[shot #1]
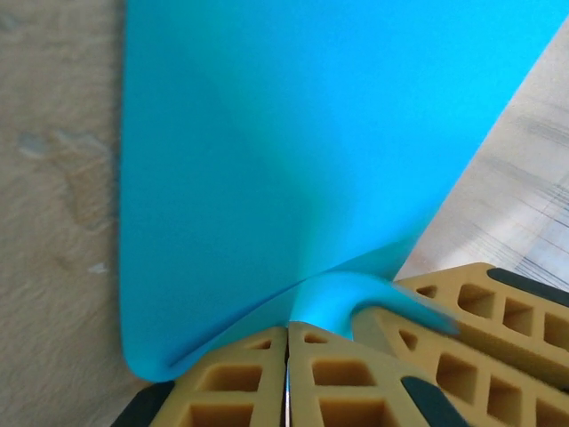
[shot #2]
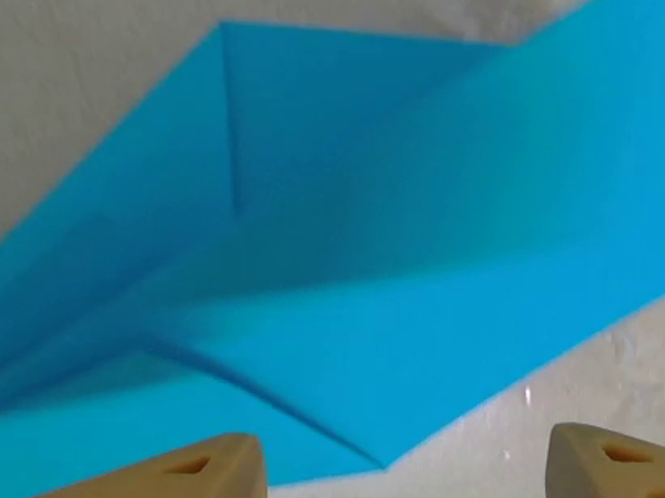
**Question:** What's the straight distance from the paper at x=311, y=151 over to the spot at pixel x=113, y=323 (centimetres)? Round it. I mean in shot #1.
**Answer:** Best guess: 4 centimetres.

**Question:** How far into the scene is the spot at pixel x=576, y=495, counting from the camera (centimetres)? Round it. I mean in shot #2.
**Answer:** 8 centimetres or so.

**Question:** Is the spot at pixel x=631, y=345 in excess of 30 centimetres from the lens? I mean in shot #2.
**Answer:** No

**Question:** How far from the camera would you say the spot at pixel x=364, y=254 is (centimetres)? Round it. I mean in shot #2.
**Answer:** 13 centimetres from the camera.

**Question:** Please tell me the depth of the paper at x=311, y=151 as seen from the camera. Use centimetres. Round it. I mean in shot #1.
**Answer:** The camera is 6 centimetres from the paper at x=311, y=151.

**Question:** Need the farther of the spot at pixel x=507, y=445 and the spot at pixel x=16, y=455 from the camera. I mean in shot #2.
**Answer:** The spot at pixel x=507, y=445 is more distant.

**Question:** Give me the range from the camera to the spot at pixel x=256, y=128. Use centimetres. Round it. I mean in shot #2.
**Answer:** The camera is 14 centimetres from the spot at pixel x=256, y=128.

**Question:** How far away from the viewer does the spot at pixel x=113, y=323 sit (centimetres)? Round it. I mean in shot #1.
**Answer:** That's 5 centimetres.

